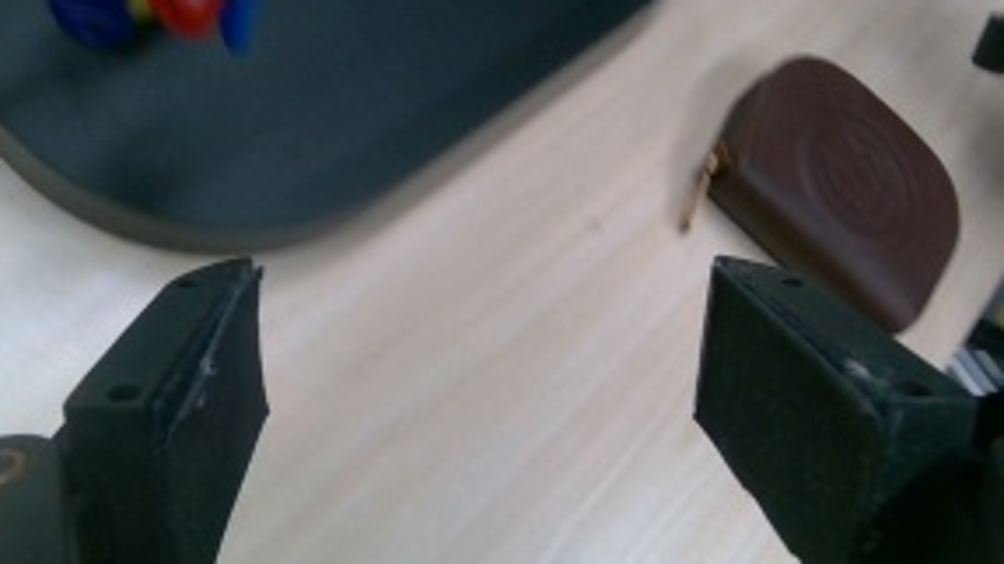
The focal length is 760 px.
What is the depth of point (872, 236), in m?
0.290
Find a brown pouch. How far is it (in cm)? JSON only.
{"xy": [823, 176], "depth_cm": 29.1}
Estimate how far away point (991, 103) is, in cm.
39.6
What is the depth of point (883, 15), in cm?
38.2
